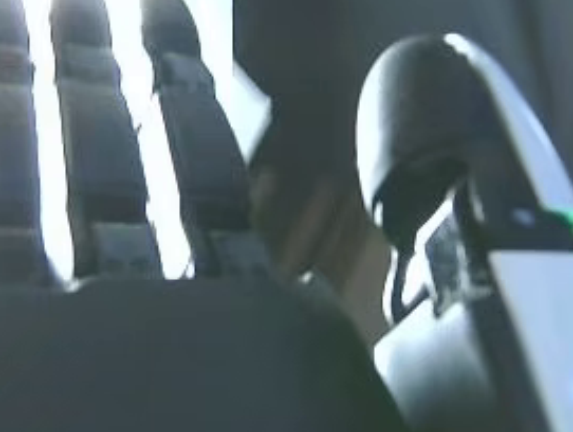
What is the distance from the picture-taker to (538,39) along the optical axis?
0.913 metres

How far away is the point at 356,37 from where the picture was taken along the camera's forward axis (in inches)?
38.88

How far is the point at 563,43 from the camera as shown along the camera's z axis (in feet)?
2.985

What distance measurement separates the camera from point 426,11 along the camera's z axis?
0.927 m
